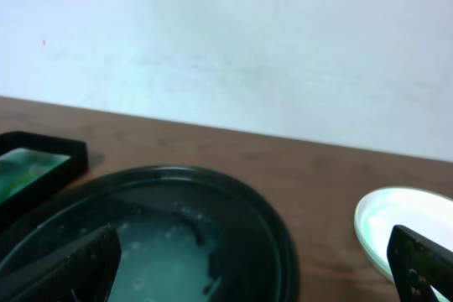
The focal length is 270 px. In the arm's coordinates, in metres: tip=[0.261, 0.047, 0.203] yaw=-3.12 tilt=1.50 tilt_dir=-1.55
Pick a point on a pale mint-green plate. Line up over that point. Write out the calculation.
Pale mint-green plate: at (419, 222)
Where the gripper would land: below the image
Gap right in the image ~ 0.247 m
Gap up in the image ~ 0.227 m
Image right, in the arm's axes = (cos(yaw), sin(yaw)) = (cos(-3.12), sin(-3.12)) = (-1.000, -0.022)
Image up, in the arm's axes = (-sin(yaw), cos(yaw)) = (0.022, -1.000)
Move = gap right * image right + gap up * image up = 0.247 * (-1.000, -0.022) + 0.227 * (0.022, -1.000) = (-0.242, -0.232) m
New position = tip + move = (0.261, 0.047) + (-0.242, -0.232) = (0.019, -0.185) m
Distance to move = sqrt((-0.242)**2 + (-0.232)**2) = 0.335 m
Already lined up (within 0.02 m)? 0.335 >= 0.02, so no
